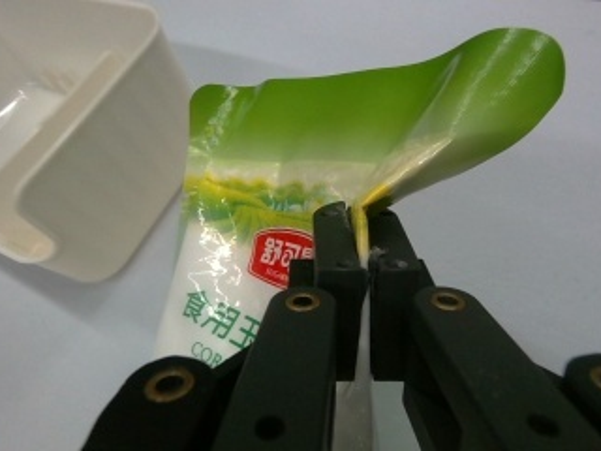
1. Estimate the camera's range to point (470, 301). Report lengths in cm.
7
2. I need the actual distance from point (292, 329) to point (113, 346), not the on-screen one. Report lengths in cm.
20
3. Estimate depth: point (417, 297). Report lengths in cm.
7
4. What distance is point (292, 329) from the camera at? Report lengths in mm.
66
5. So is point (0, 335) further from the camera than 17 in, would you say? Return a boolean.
false
